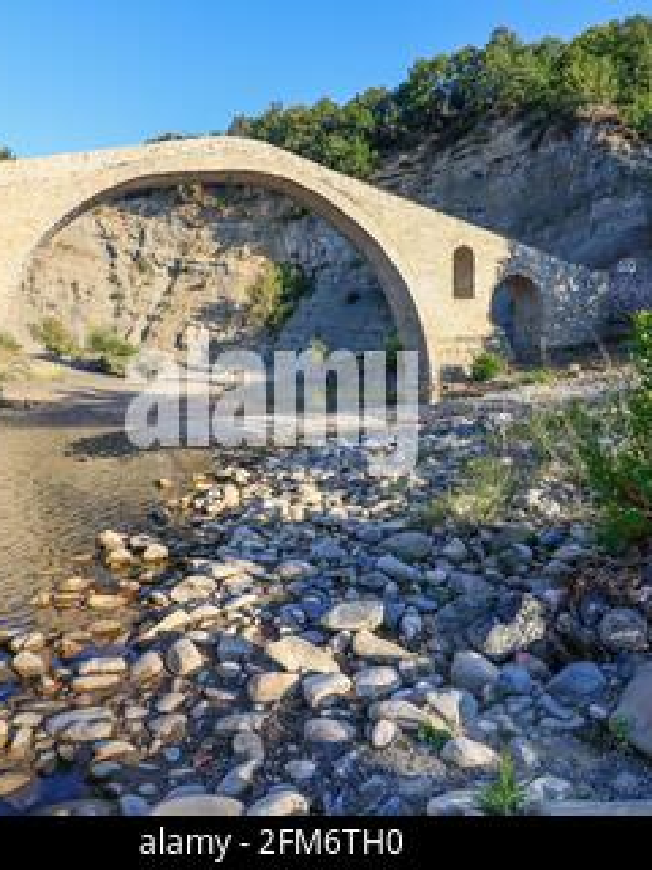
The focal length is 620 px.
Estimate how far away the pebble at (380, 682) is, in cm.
269.7
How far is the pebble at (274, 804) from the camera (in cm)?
196.0
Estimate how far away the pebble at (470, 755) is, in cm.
214.3
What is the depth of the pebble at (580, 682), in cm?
252.8
